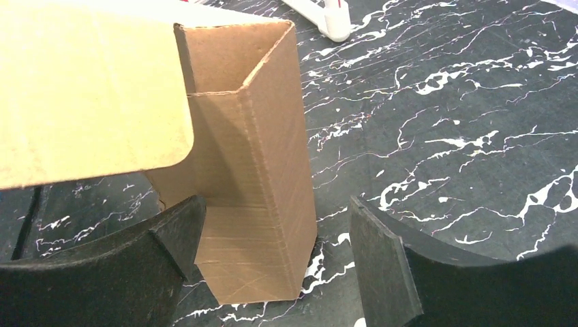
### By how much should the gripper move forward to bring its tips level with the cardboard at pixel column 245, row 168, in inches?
0.3 inches

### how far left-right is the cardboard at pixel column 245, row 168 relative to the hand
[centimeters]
Left by 1.3 centimeters

